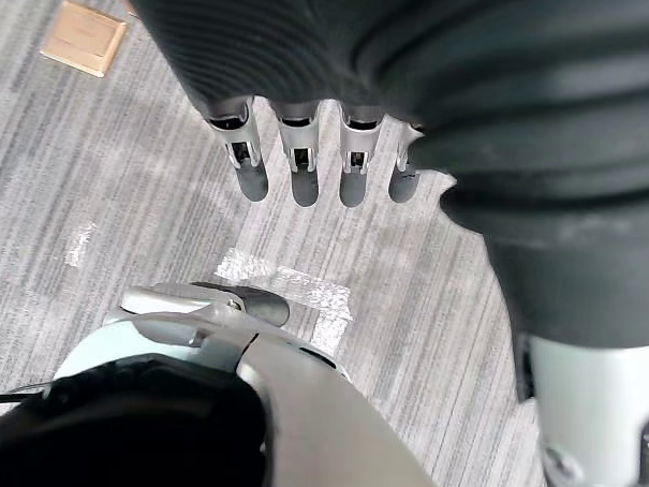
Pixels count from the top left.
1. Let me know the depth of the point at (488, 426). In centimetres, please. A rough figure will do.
60 centimetres
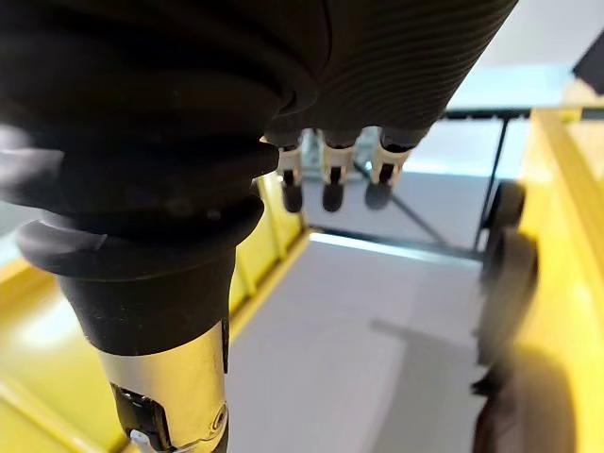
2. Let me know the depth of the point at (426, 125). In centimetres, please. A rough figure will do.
9 centimetres
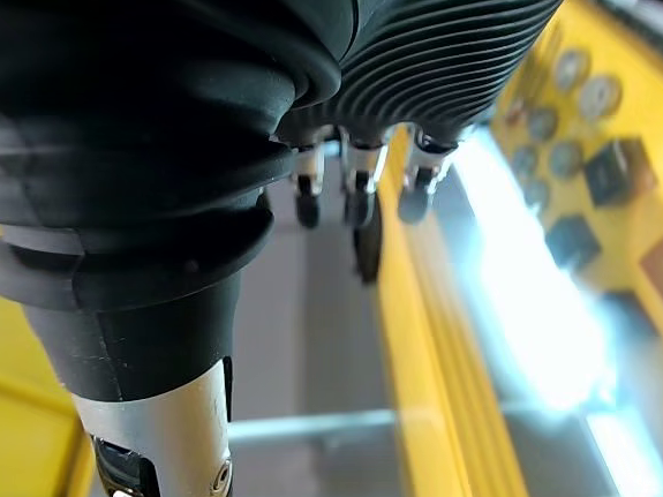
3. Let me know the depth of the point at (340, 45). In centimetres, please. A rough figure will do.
7 centimetres
